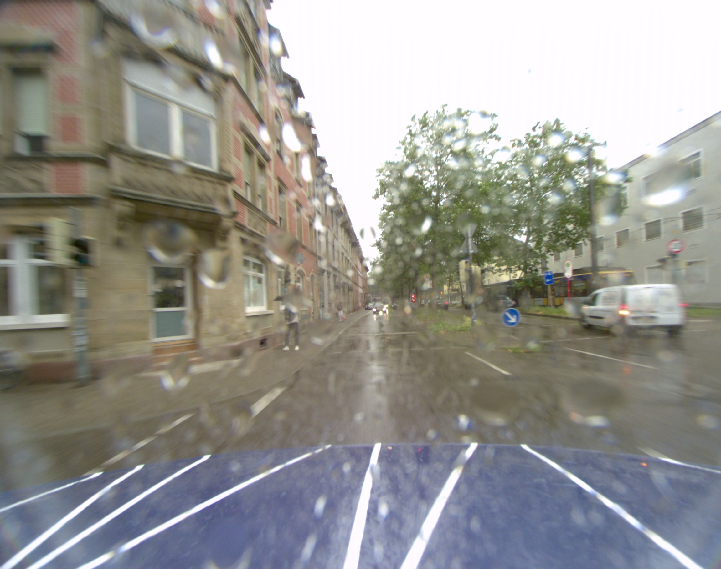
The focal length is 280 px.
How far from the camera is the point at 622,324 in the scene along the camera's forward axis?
874cm

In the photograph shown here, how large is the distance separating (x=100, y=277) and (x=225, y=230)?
2.62 m

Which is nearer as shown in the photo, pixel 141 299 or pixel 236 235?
pixel 141 299

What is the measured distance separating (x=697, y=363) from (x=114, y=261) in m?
15.5

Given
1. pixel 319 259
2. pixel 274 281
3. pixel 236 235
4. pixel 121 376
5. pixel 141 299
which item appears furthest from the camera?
pixel 319 259

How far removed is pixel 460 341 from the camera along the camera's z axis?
11.4 metres

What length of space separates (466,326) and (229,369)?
36.2 feet

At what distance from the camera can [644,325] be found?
832 centimetres

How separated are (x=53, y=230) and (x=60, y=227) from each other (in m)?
0.94

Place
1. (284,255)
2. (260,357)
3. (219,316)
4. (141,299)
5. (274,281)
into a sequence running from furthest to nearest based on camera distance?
(284,255) > (274,281) > (260,357) > (219,316) > (141,299)

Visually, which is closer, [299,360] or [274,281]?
[299,360]

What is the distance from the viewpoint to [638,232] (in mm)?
24126

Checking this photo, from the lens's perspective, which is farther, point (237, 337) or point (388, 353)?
point (388, 353)

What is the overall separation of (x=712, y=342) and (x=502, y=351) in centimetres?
617

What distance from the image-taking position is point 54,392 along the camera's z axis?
6.06 m

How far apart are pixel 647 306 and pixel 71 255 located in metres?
15.0

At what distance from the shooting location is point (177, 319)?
7794mm

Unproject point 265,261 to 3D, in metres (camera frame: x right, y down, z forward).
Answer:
(-3.40, -0.81, 10.61)

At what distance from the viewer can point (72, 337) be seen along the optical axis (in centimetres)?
622

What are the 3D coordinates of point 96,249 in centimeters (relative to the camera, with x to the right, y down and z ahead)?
(-546, -70, 636)

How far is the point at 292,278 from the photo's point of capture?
11982 mm

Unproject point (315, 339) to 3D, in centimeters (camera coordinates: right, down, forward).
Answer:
(-209, 261, 1351)

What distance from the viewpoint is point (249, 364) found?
8.00m
